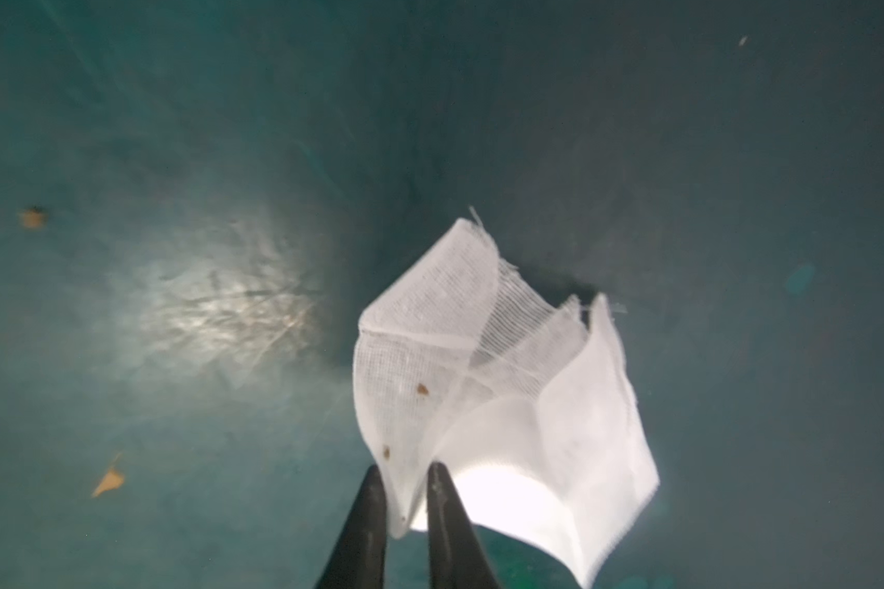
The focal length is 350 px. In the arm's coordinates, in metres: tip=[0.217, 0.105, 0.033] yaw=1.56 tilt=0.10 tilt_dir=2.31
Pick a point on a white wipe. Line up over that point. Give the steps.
White wipe: pixel (471, 322)
Spot straight below the gripper: (401, 488)
Error right in the image ≈ 0.023 m
Error up in the image ≈ 0.035 m
Image right, in the arm's axes = (cos(yaw), sin(yaw)) = (cos(1.56), sin(1.56)) = (0.011, 1.000)
Image up, in the arm's axes = (-sin(yaw), cos(yaw)) = (-1.000, 0.011)
Move = error right × image right + error up × image up = 0.023 × (0.011, 1.000) + 0.035 × (-1.000, 0.011) = (-0.035, 0.023) m
New position = tip + move = (0.217, 0.105) + (-0.035, 0.023) = (0.182, 0.128) m
Distance to move = √((-0.035)² + 0.023²) = 0.042 m
Lined up before moving (within 0.02 m)? 0.042 ≥ 0.02, so no
